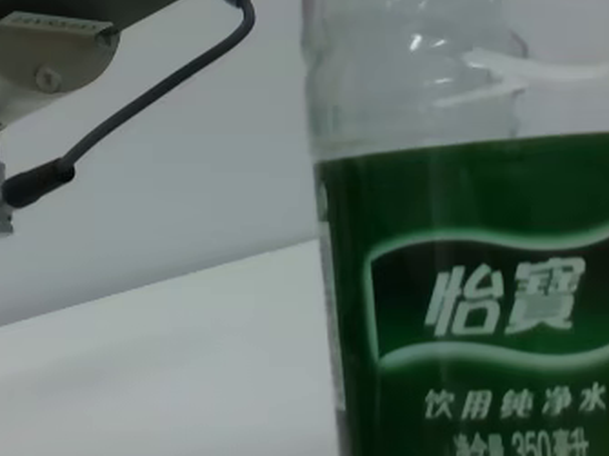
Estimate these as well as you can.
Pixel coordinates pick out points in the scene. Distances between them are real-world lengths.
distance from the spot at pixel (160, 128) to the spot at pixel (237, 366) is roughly 0.238 m
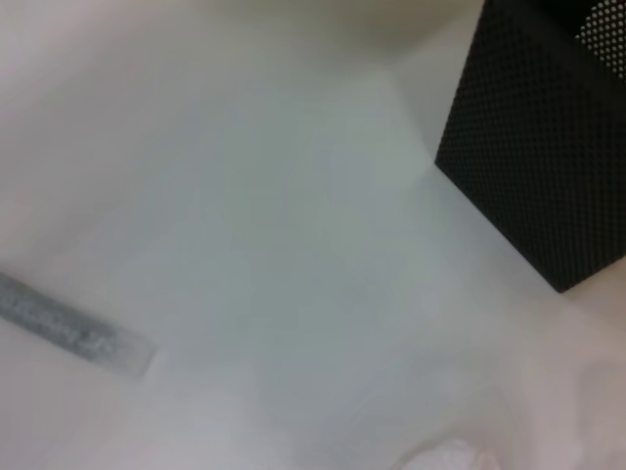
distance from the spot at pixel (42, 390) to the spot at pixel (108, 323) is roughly 0.033 m
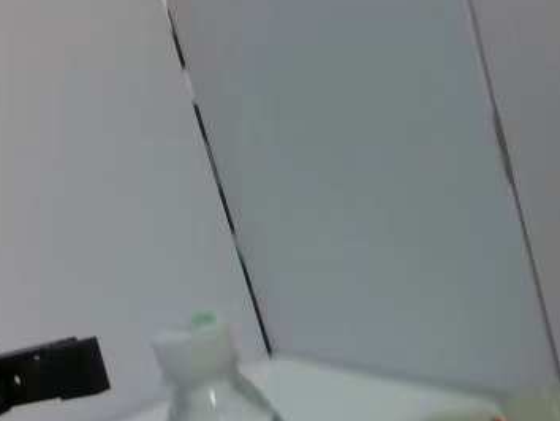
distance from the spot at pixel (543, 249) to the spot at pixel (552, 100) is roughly 0.101 m
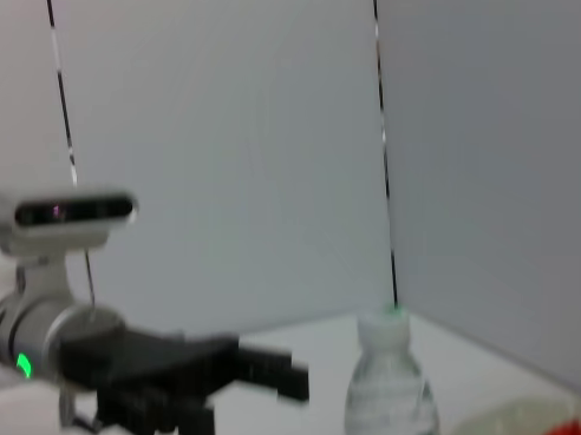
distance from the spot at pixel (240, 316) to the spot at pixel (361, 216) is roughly 0.214 m
